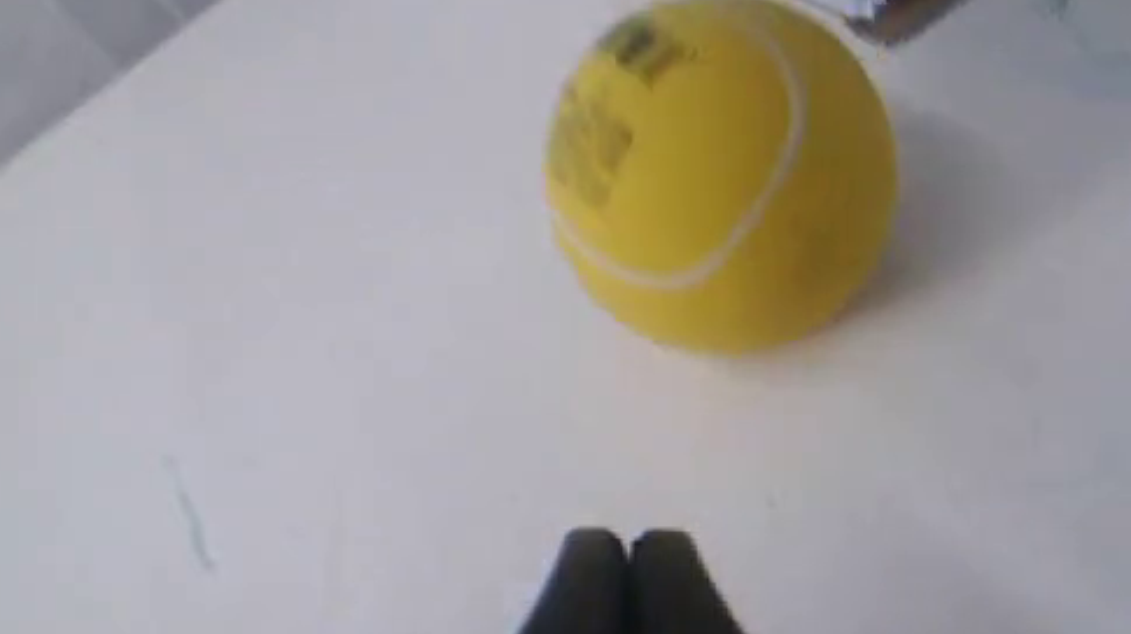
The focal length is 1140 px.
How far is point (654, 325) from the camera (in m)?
0.191
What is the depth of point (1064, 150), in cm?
20.6
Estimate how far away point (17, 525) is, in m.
0.281
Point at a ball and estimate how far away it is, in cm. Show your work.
Pixel: (721, 150)
Opposite edges: (546, 172), (894, 172)
Size in pixels = 894 − 546 = 348 px
Physical size ≈ 5.7 cm
Depth = focal length × physical size / size in pixels = 1140 × 5.7 / 348 = 18.7 cm
